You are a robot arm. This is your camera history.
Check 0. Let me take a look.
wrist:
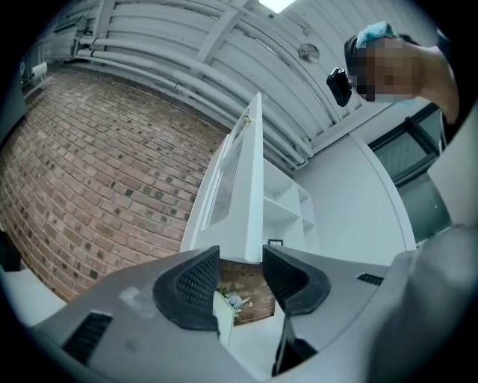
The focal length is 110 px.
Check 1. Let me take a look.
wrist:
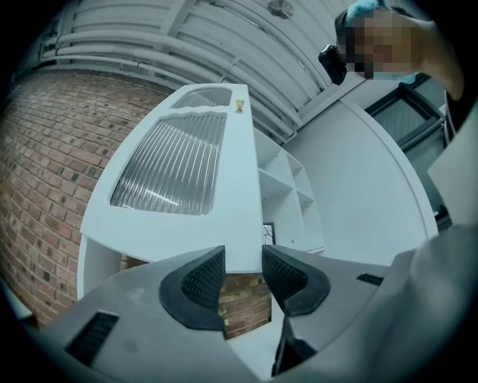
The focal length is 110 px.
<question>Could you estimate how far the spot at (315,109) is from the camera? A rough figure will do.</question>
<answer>1.09 m</answer>
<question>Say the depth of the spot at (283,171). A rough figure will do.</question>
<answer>0.67 m</answer>
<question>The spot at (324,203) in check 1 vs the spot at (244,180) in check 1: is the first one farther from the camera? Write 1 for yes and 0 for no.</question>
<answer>1</answer>
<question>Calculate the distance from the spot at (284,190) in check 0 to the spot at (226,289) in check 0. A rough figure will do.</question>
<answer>0.89 m</answer>
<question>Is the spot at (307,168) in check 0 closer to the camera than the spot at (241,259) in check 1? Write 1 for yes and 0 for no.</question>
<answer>0</answer>
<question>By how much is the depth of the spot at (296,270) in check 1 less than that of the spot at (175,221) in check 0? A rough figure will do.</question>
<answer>0.50 m</answer>
